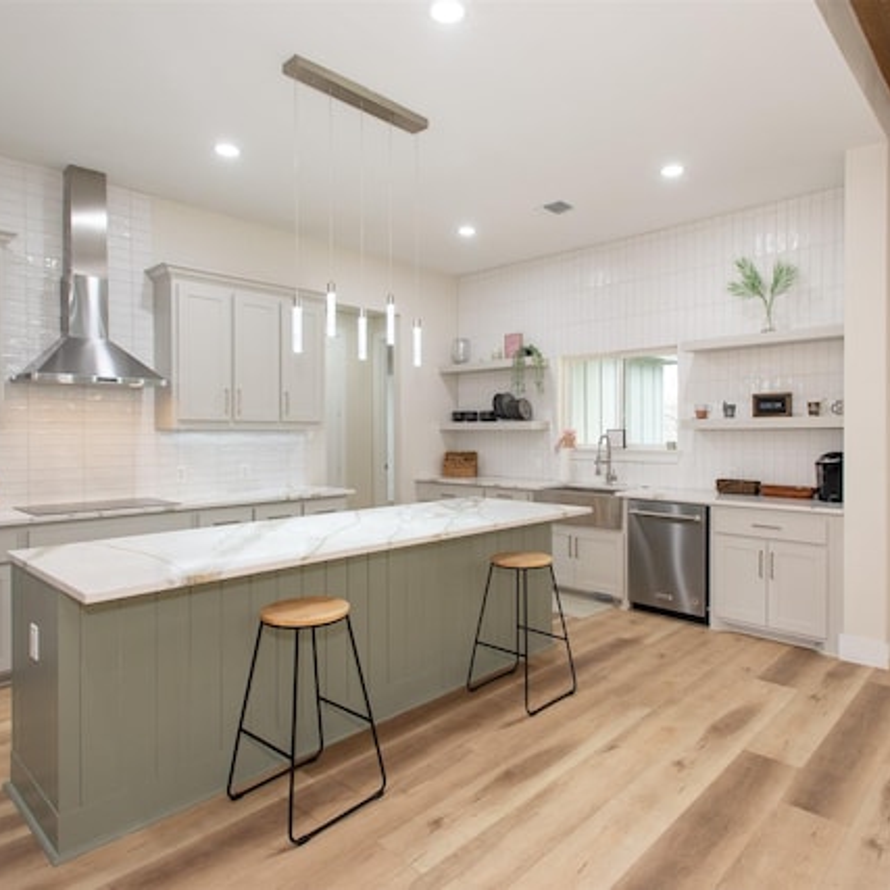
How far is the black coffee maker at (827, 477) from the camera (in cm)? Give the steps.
Opposite edges: (829, 451), (829, 502)
Actual size ≈ 33.1 cm
Size in the image = 502 − 451 = 51 px
Focal length ≈ 640 px
Distance = focal length × actual size / size in the image = 640 × 33.1 / 51 = 415.4 cm
